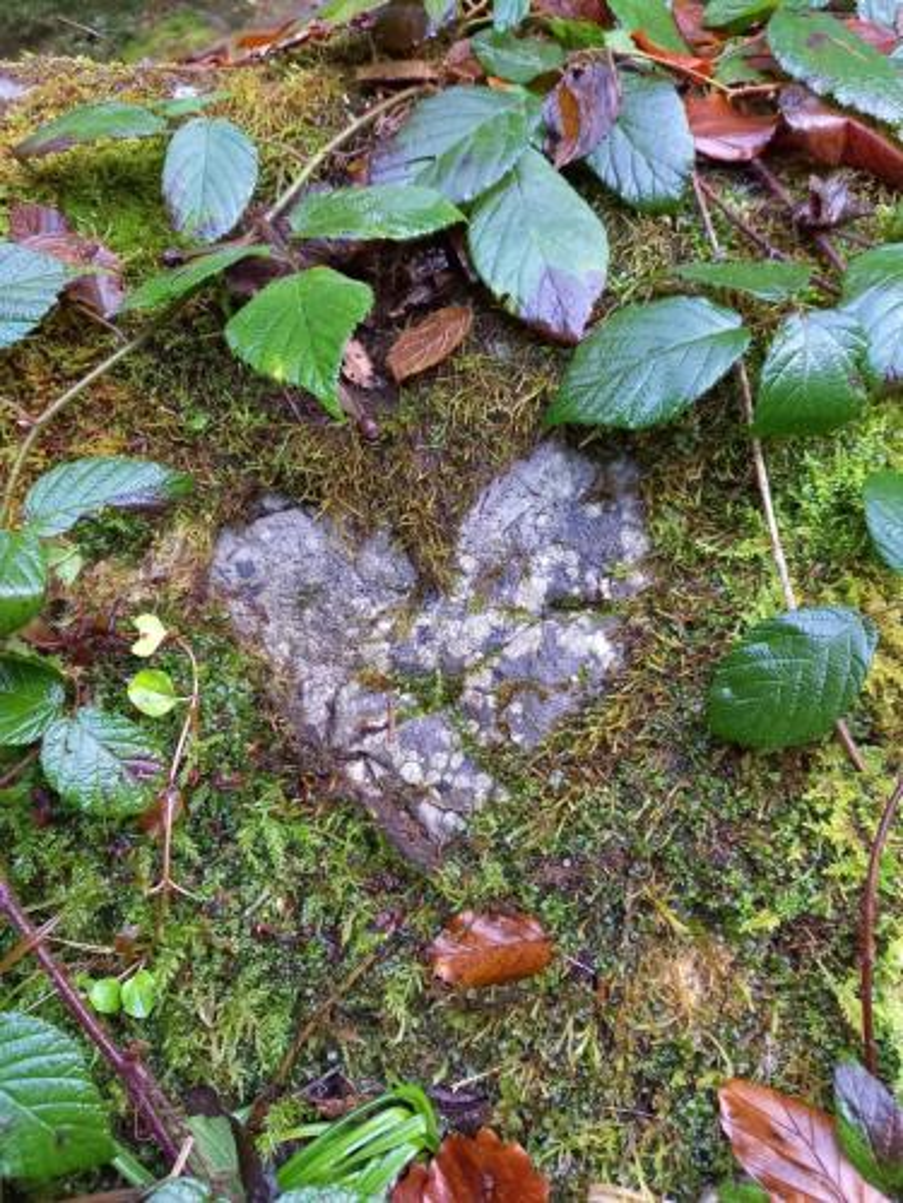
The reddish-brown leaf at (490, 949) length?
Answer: The maximum extent of the reddish-brown leaf at (490, 949) is roughly 4.4 cm.
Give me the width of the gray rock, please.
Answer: The physical width of the gray rock comes out to 15.7 cm.
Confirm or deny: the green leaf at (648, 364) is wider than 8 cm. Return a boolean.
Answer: false
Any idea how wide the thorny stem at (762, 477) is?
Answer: The width of the thorny stem at (762, 477) is 0.4 cm.
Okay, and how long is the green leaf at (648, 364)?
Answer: The span of the green leaf at (648, 364) along its longest direction is 8.2 cm.
